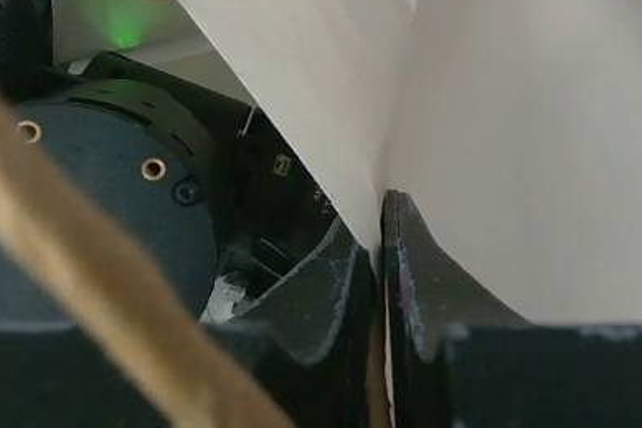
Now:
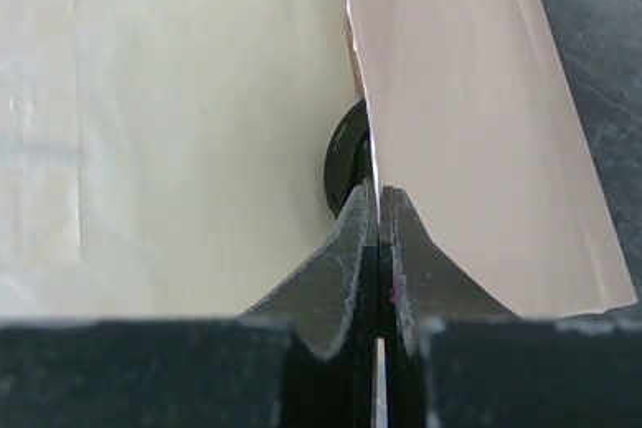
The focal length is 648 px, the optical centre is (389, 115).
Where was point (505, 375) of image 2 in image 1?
on the gripper
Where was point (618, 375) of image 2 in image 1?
on the gripper
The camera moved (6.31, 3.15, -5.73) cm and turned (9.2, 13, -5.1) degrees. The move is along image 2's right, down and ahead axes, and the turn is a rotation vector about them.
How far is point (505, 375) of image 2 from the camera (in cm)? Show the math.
In image 1: it moves with the camera, so can't triangulate
Depth by eye ≈ 3.3 cm
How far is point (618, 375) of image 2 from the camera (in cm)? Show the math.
In image 1: it moves with the camera, so can't triangulate
Depth by eye ≈ 3.3 cm
